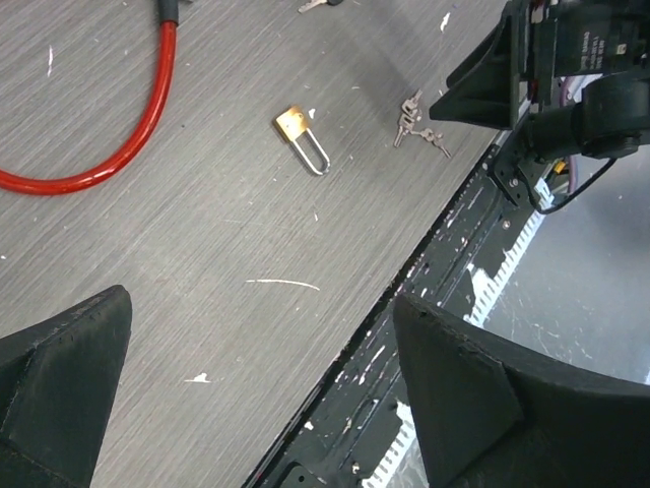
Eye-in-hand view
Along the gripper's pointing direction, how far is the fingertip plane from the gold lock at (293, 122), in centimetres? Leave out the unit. 28.4
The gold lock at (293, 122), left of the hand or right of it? right
